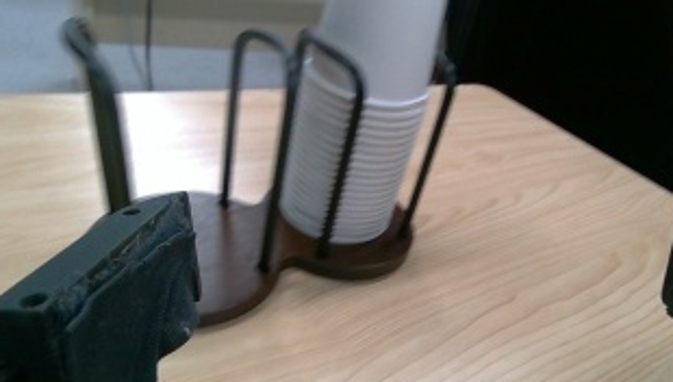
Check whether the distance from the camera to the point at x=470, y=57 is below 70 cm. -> no
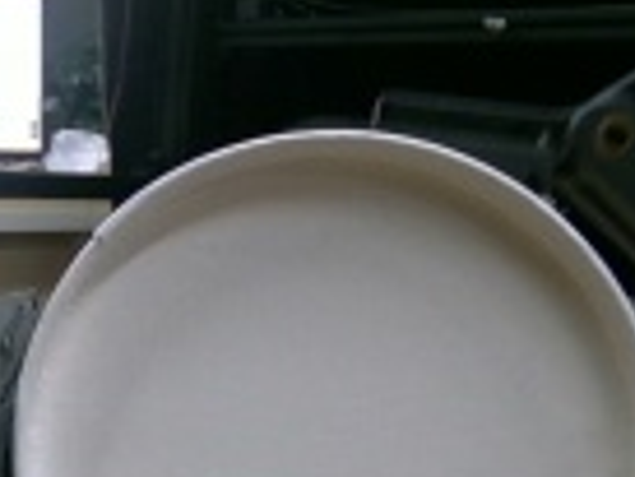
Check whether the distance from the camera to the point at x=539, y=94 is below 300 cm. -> yes
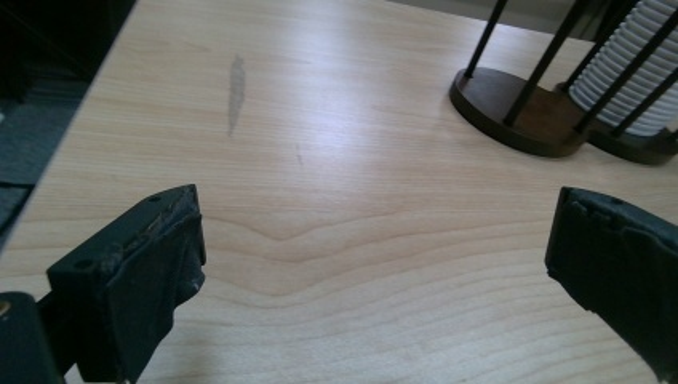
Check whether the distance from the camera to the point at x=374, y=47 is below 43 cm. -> yes
